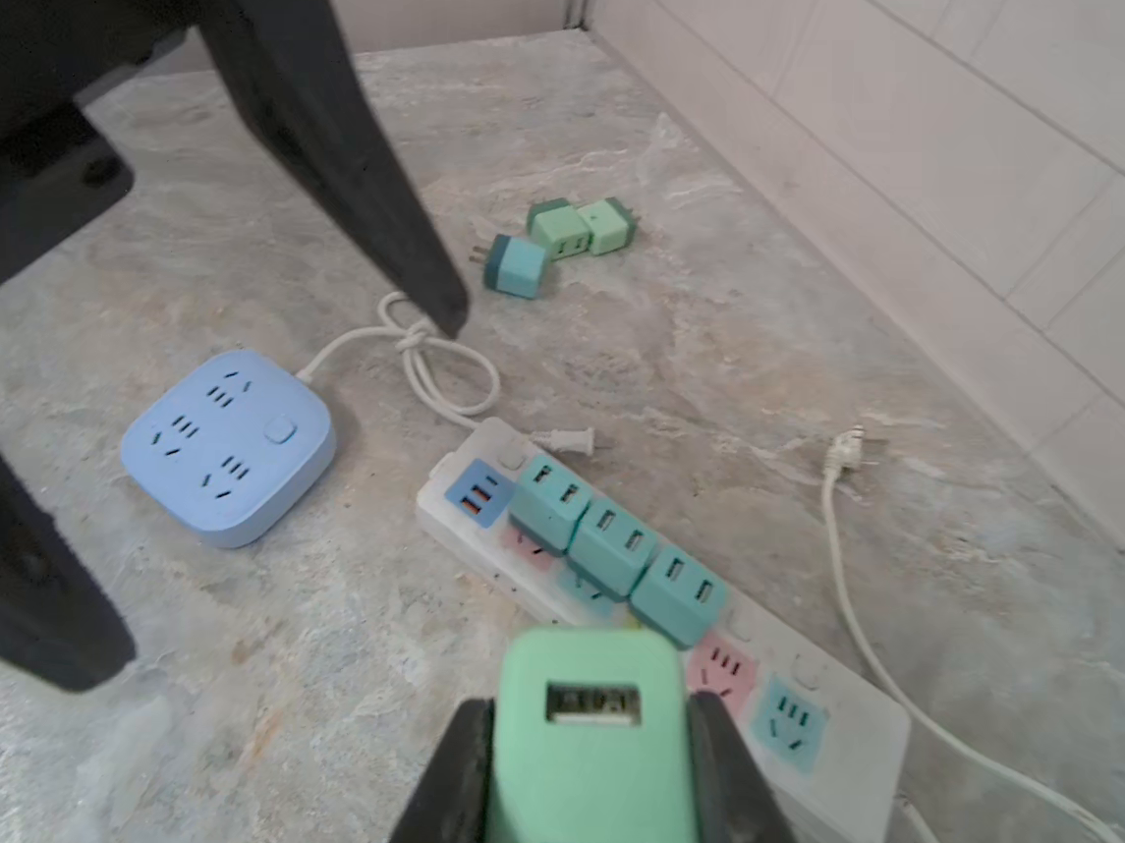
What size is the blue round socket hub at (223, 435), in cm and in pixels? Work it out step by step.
True span ≈ 10.2 cm
Endpoints: (175, 387), (292, 504)
Span in pixels = √((292 − 175)² + (504 − 387)²) = 165 px
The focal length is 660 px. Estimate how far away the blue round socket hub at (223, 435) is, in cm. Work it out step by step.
Distance from the camera = focal length × true span / span in pixels = 660 × 10.2 / 165 = 40.8 cm
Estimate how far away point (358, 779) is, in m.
0.335
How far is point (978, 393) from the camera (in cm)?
58.3
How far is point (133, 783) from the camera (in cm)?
31.5
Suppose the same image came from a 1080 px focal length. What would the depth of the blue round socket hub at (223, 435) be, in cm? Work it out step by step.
Distance from the camera = focal length × true span / span in pixels = 1080 × 10.2 / 165 = 66.8 cm
